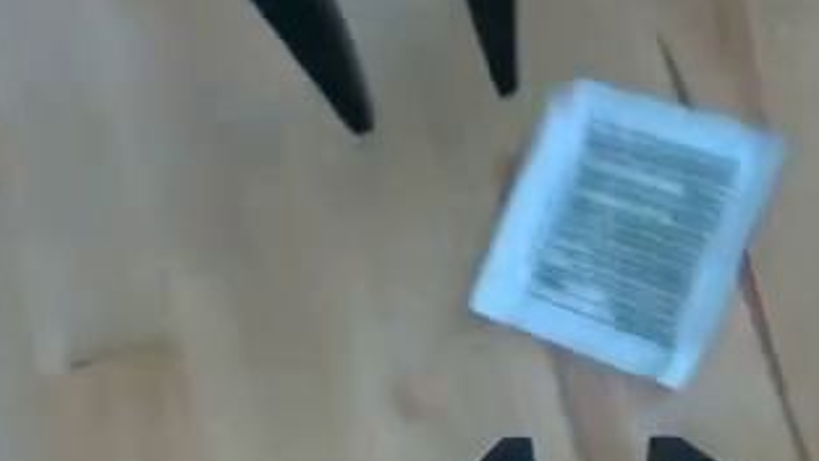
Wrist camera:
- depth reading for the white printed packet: 18.5 cm
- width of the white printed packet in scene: 5.3 cm
